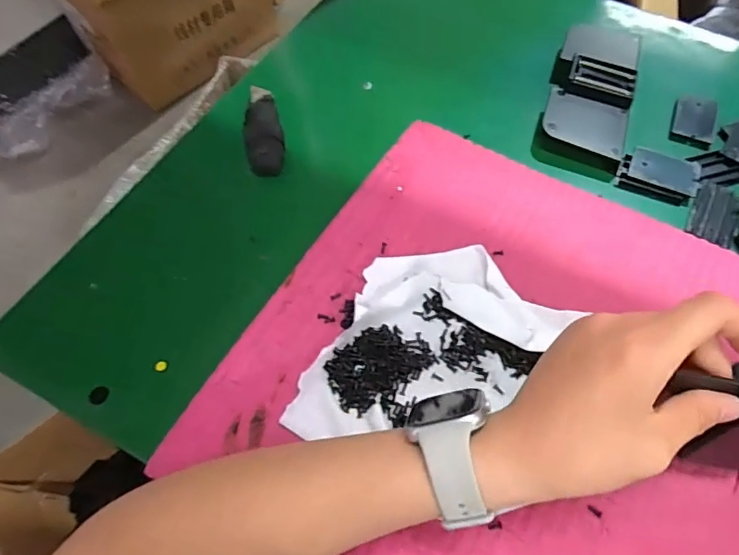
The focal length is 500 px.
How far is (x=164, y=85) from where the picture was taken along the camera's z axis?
1.481 meters

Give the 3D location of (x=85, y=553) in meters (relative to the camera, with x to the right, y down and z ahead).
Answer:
(-0.140, 0.138, 0.273)

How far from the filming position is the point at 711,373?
23.3 cm

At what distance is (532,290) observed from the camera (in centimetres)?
36.2

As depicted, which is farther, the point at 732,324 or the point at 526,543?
the point at 526,543

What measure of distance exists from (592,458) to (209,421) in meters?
0.228

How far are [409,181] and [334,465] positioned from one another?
0.230 meters

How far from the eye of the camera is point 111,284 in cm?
39.3

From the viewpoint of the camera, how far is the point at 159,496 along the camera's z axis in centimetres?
28.4

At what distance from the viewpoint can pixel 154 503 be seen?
0.928 ft

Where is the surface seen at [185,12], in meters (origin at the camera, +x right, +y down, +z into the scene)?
(-0.474, -0.697, 1.361)

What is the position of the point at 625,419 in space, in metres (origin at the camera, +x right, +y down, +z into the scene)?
(0.113, 0.062, 0.212)

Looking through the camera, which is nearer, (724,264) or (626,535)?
(626,535)

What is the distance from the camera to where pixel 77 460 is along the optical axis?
0.981 m

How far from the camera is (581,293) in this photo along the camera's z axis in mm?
361

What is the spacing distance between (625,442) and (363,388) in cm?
16.1

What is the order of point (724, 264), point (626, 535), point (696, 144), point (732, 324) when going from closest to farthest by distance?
point (732, 324) < point (626, 535) < point (724, 264) < point (696, 144)

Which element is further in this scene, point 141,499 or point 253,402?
point 253,402

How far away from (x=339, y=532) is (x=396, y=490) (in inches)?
1.45

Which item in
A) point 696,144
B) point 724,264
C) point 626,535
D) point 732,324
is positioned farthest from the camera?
point 696,144

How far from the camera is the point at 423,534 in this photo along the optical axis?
0.291 meters

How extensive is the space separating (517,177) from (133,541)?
1.155ft

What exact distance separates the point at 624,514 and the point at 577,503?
1.08 inches
